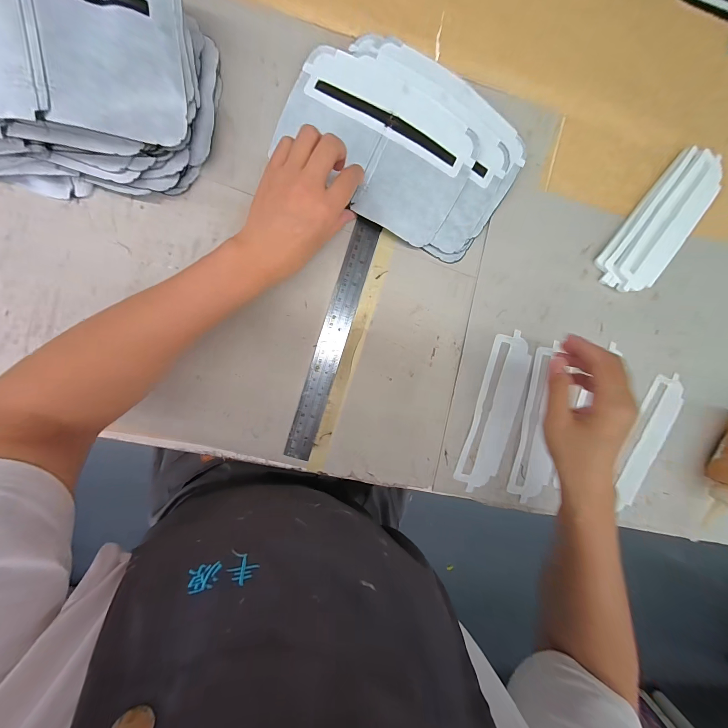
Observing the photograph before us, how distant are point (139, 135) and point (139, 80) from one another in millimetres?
39

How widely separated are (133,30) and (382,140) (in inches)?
8.44

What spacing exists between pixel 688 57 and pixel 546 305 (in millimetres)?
339

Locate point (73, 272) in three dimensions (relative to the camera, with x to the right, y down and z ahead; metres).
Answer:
(-0.289, -0.091, 0.305)

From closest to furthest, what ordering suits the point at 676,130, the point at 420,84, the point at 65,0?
the point at 65,0, the point at 420,84, the point at 676,130

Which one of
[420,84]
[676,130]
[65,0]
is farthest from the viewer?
[676,130]

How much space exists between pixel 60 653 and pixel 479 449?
35.5 cm

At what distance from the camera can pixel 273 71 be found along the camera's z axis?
0.315 meters

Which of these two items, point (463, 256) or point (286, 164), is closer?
point (286, 164)

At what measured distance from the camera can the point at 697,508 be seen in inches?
15.10

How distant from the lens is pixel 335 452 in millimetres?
348

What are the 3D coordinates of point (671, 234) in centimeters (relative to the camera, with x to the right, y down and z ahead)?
(35.8, -15.0, 35.7)

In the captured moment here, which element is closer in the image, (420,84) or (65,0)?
(65,0)

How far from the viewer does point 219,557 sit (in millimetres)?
194

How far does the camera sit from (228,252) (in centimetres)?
26.5

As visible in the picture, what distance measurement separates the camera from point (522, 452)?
366 millimetres

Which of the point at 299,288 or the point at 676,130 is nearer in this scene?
the point at 299,288

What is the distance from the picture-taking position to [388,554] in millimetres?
261

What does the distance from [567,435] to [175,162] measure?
1.454 feet

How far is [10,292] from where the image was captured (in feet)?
0.994

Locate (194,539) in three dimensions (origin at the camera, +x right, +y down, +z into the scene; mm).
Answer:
(-116, 120, 210)

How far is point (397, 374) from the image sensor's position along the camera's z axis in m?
0.352

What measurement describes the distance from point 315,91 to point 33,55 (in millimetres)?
217
